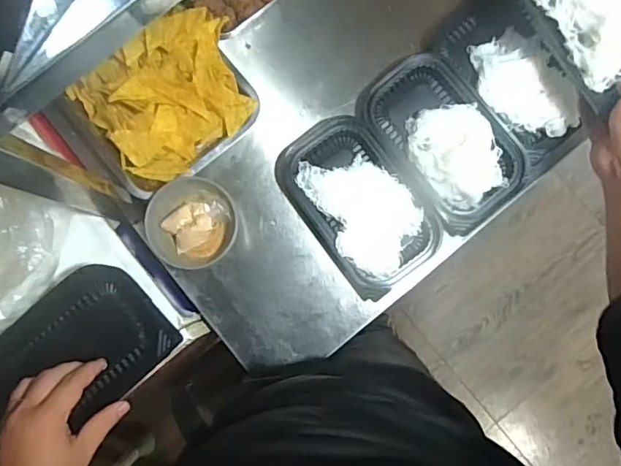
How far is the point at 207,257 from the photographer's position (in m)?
0.666

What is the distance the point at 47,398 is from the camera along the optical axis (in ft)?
1.523

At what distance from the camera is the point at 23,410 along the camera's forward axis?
456 millimetres

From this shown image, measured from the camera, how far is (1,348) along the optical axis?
23.12 inches

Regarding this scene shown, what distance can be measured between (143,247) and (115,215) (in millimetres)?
55

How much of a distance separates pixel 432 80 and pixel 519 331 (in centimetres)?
104.8

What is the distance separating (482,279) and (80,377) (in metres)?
1.265

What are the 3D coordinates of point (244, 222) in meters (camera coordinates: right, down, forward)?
(-0.090, -0.014, 0.699)

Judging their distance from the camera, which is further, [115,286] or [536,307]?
[536,307]

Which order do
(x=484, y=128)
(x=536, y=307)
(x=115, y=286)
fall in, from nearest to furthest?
(x=115, y=286) < (x=484, y=128) < (x=536, y=307)

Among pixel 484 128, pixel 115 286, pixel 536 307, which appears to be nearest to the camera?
pixel 115 286

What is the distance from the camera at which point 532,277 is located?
1540mm

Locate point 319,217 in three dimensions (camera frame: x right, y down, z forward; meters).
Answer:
(0.012, -0.021, 0.670)

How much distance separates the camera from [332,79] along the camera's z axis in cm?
71.3

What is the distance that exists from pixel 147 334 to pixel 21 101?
314mm

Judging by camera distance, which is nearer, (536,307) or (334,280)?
(334,280)

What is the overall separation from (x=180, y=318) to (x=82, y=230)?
157 mm

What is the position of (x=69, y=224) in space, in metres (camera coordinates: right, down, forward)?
(-0.283, -0.010, 0.603)

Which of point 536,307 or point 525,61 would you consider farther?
point 536,307

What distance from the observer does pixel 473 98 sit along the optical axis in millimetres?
669

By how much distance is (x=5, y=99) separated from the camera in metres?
0.318

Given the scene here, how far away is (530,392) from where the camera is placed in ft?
4.901

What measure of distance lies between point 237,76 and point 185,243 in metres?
0.231
